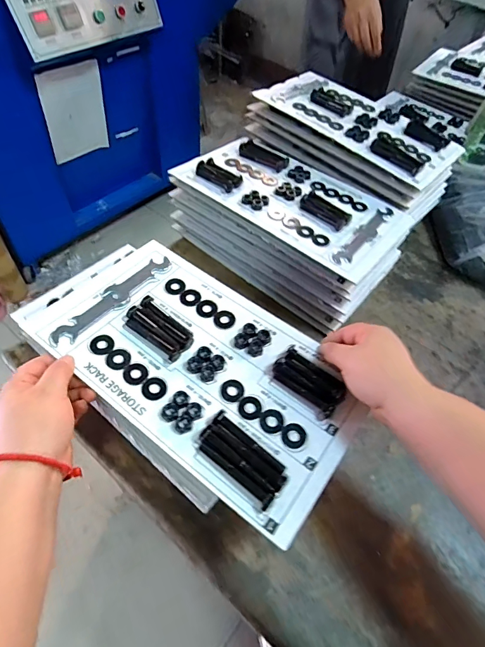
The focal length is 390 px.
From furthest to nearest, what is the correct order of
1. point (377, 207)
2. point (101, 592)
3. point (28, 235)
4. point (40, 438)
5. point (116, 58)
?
1. point (28, 235)
2. point (116, 58)
3. point (101, 592)
4. point (377, 207)
5. point (40, 438)

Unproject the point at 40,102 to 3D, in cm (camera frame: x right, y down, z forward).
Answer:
(-62.2, -68.2, 121.1)

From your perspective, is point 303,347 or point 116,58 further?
point 116,58

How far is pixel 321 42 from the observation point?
1.304 metres

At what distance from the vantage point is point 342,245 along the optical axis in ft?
1.772

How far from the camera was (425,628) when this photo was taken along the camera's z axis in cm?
38.0

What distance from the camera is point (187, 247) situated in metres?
0.675

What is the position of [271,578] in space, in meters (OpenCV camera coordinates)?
(0.029, 0.254, 0.391)

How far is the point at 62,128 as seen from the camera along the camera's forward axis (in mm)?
1323

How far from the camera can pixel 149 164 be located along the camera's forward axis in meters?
1.718

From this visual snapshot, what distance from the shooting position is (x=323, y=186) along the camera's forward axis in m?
0.632

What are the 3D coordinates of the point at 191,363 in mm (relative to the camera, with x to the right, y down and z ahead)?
(-53, 42, 407)

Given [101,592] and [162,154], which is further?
[162,154]

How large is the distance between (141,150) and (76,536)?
1.423m

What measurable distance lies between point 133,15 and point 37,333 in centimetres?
124.2

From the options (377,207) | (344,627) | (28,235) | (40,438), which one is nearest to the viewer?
(40,438)

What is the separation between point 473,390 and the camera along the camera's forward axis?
1.809 ft

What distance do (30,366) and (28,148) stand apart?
46.51 inches

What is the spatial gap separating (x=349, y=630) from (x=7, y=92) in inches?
56.68

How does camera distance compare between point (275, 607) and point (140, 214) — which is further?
point (140, 214)

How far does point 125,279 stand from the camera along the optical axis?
0.471 m

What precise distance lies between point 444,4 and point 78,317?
2536 mm

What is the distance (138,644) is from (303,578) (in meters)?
0.781
